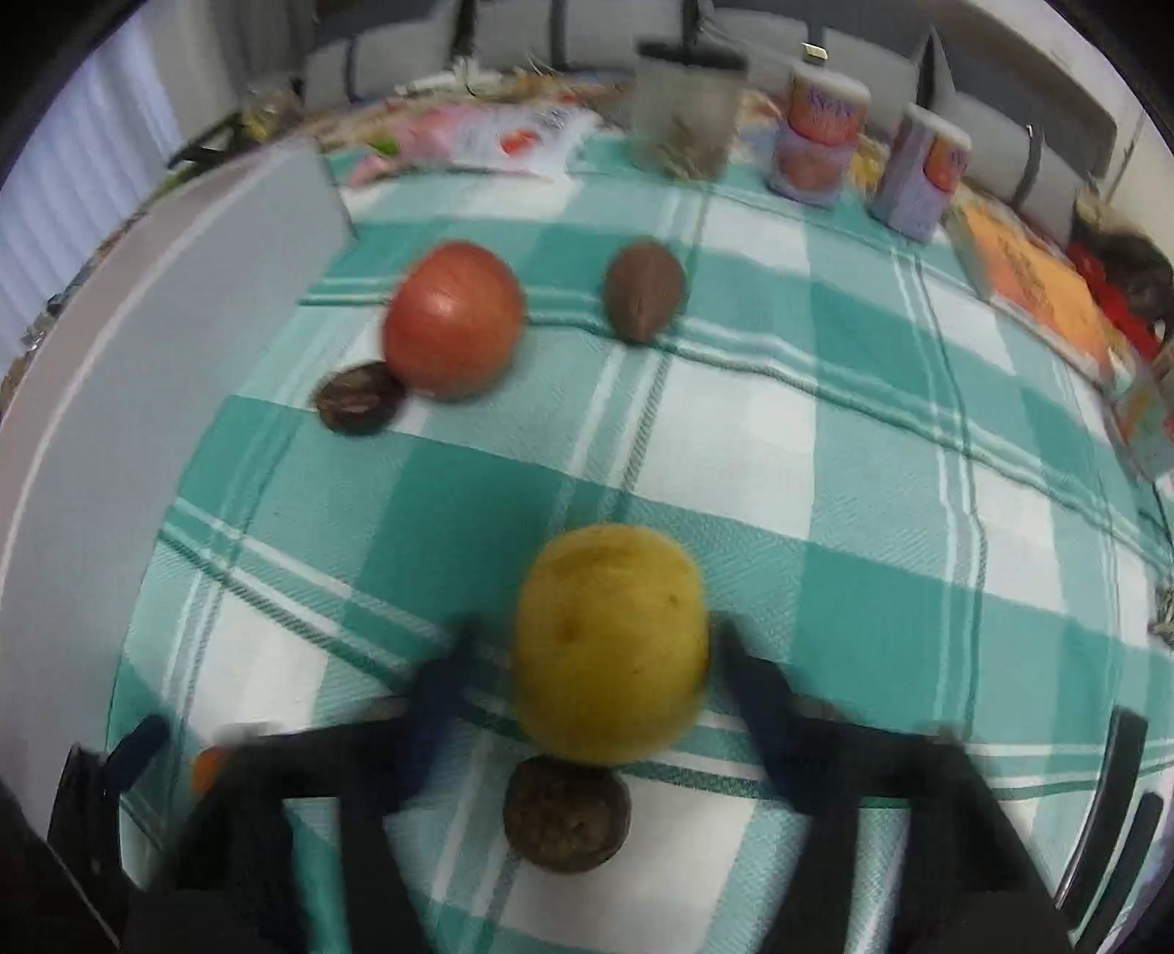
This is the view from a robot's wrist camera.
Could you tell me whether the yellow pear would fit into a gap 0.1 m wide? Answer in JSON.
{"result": true}
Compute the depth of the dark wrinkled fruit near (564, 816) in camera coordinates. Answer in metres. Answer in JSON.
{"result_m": 0.108}
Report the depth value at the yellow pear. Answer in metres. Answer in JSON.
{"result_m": 0.094}
